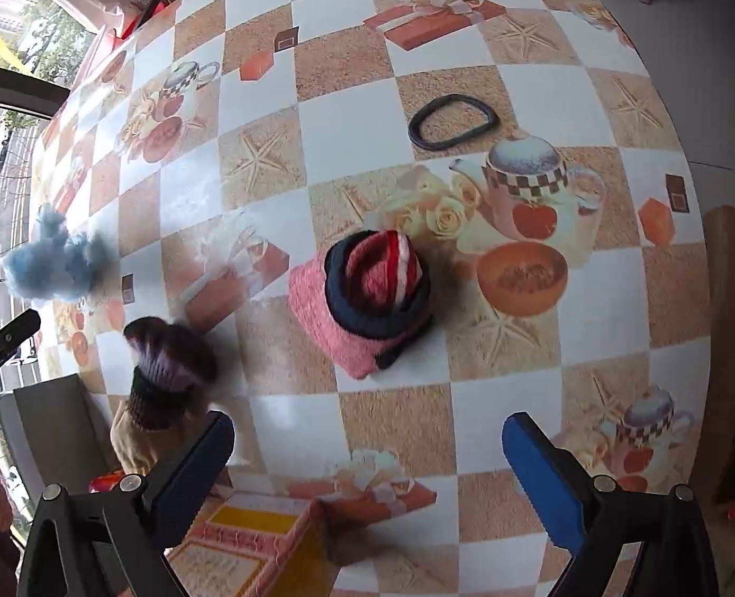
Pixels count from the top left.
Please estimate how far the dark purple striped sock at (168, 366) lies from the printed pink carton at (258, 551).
Around 12.5cm.
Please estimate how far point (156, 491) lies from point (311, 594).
Around 17.2cm.
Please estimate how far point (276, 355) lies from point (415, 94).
Around 18.6cm.
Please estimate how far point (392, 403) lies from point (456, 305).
Around 6.8cm.
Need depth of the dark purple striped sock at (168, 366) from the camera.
Around 17.2cm.
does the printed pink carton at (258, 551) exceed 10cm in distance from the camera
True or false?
True.
